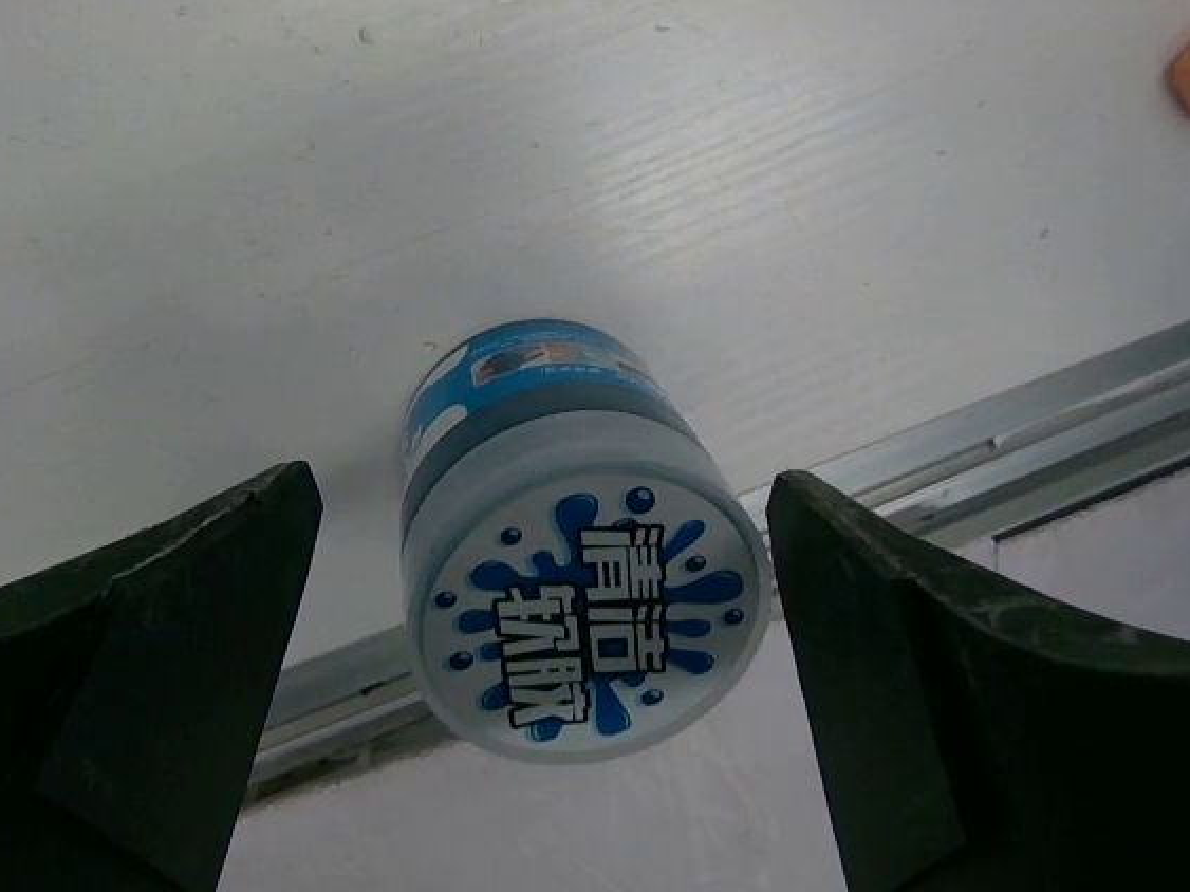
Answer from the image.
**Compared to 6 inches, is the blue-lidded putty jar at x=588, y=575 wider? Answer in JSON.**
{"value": false}

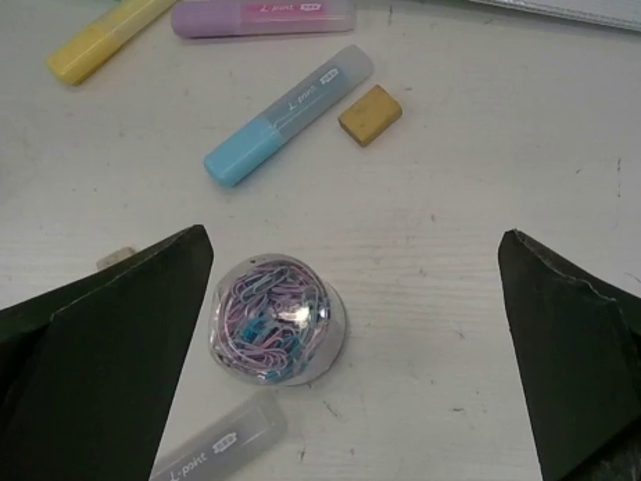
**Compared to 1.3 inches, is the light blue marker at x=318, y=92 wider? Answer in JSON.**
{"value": false}

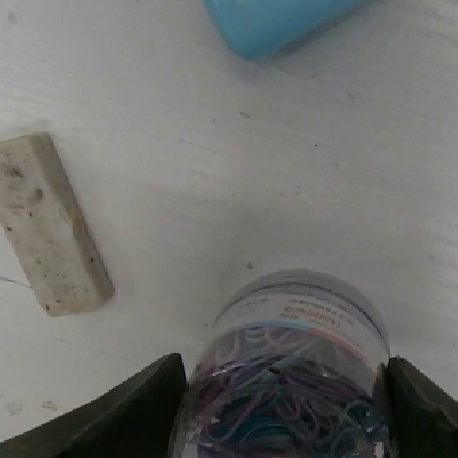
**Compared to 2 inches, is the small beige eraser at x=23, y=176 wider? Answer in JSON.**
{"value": false}

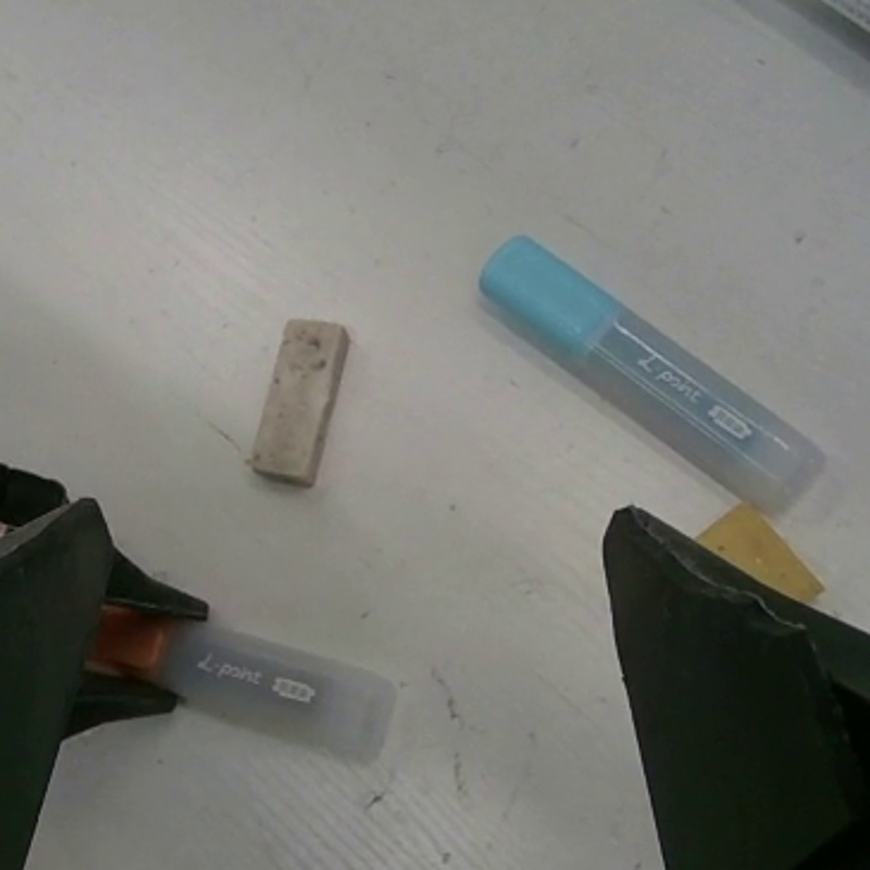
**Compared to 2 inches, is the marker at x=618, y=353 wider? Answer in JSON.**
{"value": false}

